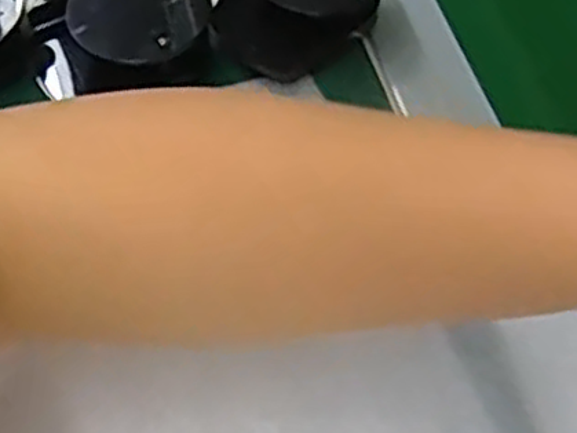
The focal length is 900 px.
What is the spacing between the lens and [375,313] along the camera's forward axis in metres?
0.277

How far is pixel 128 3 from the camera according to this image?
0.396 m

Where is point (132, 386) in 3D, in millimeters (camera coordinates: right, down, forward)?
(-59, 64, 335)

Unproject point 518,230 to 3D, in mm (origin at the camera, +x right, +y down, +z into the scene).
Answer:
(61, 4, 251)

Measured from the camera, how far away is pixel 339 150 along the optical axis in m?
0.252

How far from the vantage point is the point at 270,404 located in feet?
1.077

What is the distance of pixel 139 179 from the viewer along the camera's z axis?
0.249 metres

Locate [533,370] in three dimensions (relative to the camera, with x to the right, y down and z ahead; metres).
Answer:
(0.089, 0.056, 0.343)

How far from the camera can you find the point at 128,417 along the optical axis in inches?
12.94

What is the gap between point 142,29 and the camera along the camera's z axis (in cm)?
38.5

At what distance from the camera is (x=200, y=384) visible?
33.4 cm

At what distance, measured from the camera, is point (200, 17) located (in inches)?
15.90
